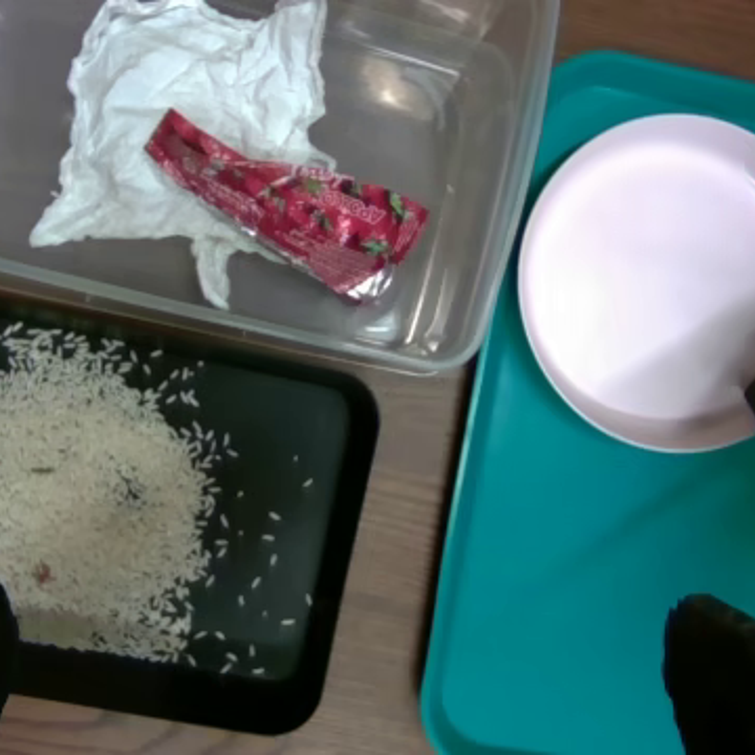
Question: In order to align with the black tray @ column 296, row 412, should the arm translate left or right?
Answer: left

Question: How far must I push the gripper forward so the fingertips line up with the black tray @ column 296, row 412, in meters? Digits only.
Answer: 0.258

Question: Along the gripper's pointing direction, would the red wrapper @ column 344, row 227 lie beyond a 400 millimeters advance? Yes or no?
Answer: No

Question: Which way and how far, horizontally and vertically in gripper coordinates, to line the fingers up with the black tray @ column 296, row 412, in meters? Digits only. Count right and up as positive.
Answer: (-0.026, -0.109)

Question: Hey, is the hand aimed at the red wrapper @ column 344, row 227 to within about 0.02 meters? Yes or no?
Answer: Yes

